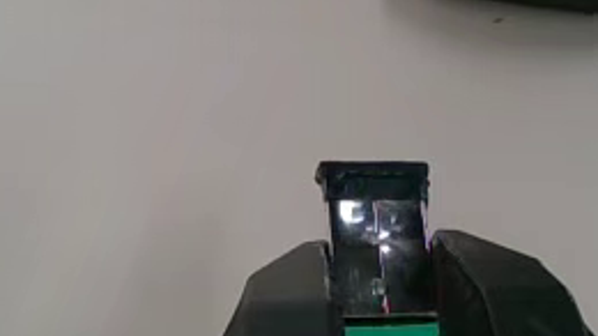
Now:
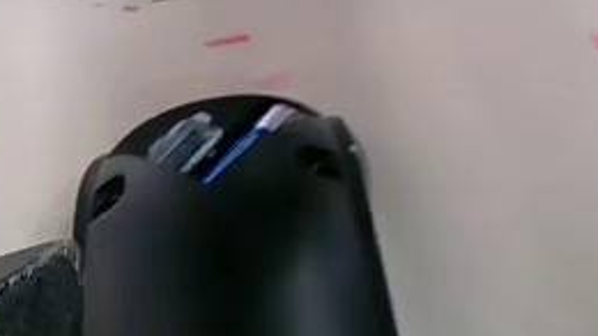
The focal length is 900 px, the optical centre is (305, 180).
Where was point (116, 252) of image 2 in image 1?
out of view
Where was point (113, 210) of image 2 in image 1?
out of view
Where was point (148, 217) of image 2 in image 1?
out of view
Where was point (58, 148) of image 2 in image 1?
out of view
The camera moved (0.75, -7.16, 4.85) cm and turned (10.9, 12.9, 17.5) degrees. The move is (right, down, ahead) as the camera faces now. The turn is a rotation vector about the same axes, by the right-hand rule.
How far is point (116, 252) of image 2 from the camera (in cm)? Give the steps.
In image 1: out of view, so can't triangulate
Depth ≈ 16.6 cm
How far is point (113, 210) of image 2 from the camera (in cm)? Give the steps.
In image 1: out of view, so can't triangulate
Depth ≈ 17.2 cm
